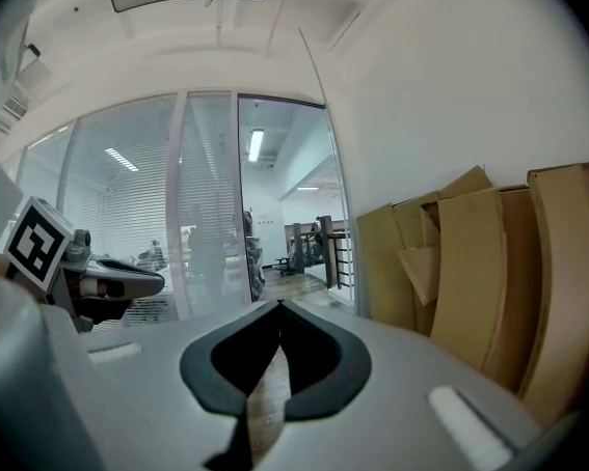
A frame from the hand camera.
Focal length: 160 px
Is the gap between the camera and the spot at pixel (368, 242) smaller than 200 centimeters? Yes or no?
Yes
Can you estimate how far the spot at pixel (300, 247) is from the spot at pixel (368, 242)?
About 255.0 centimeters.
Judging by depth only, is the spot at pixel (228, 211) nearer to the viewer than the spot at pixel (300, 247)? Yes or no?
Yes
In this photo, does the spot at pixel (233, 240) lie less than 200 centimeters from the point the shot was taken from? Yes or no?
Yes
